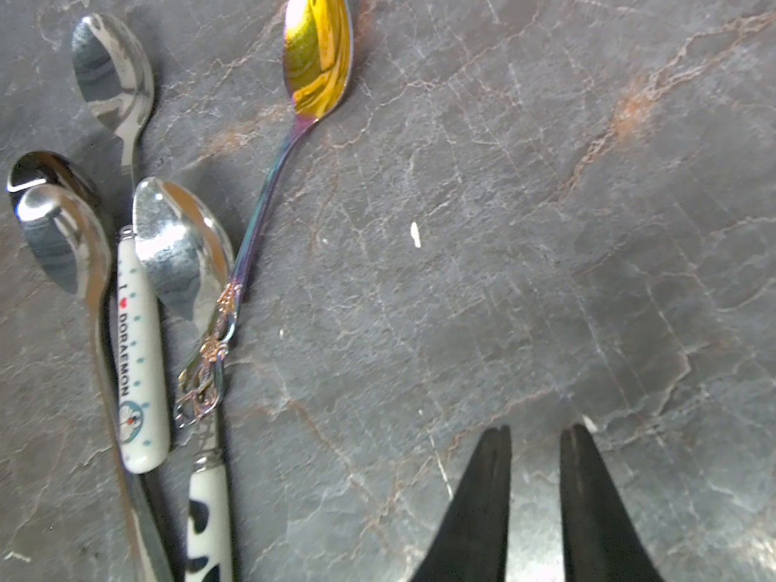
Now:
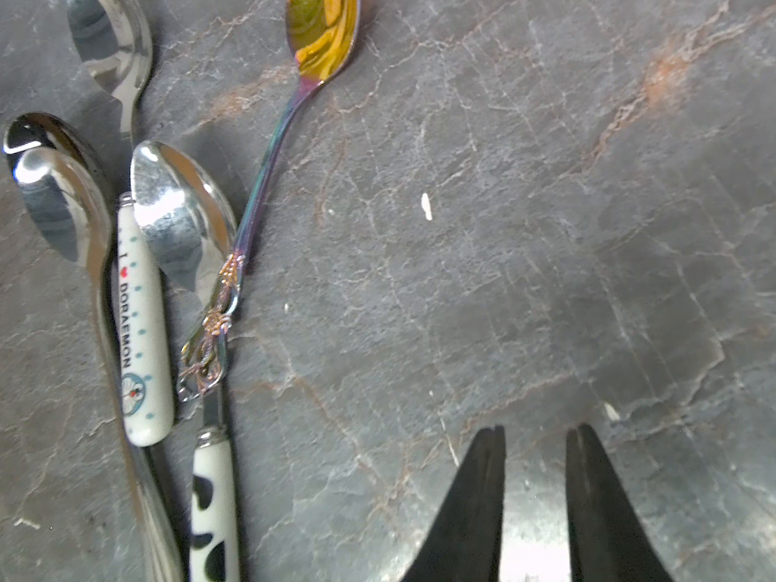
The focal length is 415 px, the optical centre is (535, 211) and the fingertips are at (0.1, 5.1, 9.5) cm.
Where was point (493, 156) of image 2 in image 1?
[477, 187]
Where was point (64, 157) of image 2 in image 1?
[67, 194]
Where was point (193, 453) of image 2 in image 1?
[188, 478]
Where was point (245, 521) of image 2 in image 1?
[239, 544]
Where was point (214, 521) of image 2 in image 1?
[209, 545]
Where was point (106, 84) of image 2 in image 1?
[109, 123]
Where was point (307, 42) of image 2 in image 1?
[303, 84]
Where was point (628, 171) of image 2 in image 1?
[600, 199]
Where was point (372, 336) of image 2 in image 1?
[364, 359]
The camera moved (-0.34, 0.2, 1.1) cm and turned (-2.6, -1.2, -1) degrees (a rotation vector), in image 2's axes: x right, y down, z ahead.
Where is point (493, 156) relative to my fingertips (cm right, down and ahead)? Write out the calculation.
Match in image 1: (477, 187)
Lens distortion: small, but non-square pixels can throw off triangulation
Depth ≈ 13.6 cm
Right of the camera = (x − centre x) × depth ÷ focal length = (493 − 535) × 13.6 ÷ 415 = -1.4 cm
Down from the camera = (y − centre y) × depth ÷ focal length = (156 − 211) × 13.6 ÷ 415 = -1.8 cm
Offset = (right, down, depth) − fingertips = (-1.4, -1.8, 13.6) − (0.1, 5.1, 9.5) = (-1.5, -6.9, 4.1) cm
Would the fingertips close on that exact spot? no
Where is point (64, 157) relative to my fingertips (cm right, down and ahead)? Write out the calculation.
Match in image 1: (67, 194)
Lens distortion: small
Corrected for the turn = (67, 194) rotated by (2.6, 1.2, 1) degrees = (85, 168)
Disparity in x = 85 − 64 = 21 px
Pixels from centre = 85 − 535 = -450 px
Depth = (focal length × move right − pixels from centre × move ahead) ÷ disparity = (415 × (-0.34) − (-450) × 1.1) ÷ 21 = (-141.1 − (-495)) ÷ 21 = 353.9 ÷ 21 = 16.9 cm
Right of the camera ≈ -19.3 cm
Down from the camera ≈ -2.0 cm
Offset = (right, down, depth) − fingertips = (-19.3, -2.0, 16.9) − (0.1, 5.1, 9.5) = (-19.4, -7.1, 7.4) cm
Would the fingertips close on that exact spot? no
